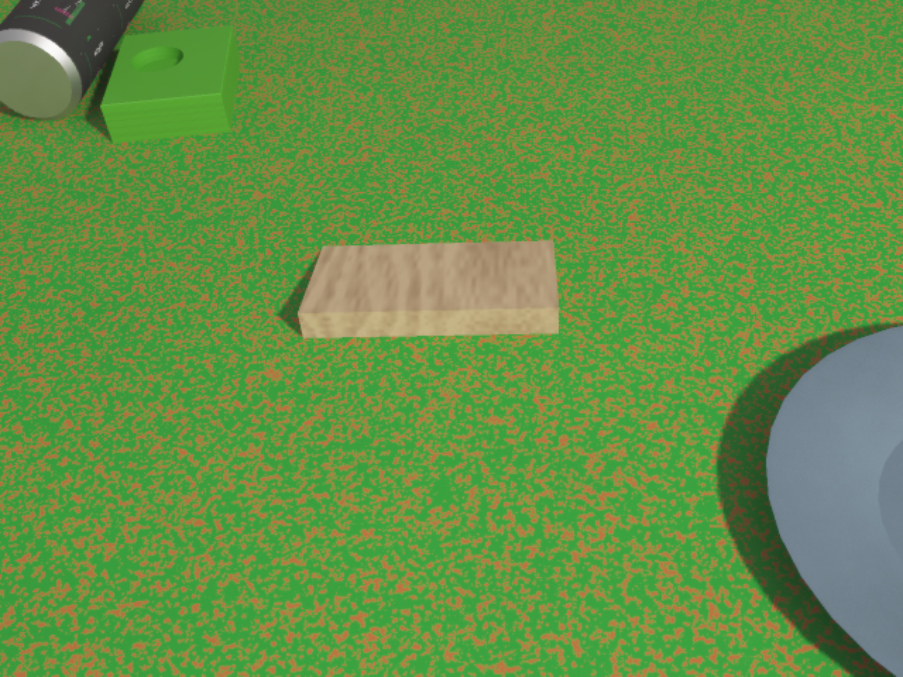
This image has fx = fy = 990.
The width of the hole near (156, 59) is 2.9 centimetres.
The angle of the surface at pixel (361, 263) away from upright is 77 degrees.
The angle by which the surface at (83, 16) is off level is 55 degrees.
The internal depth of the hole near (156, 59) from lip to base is 0.7 centimetres.
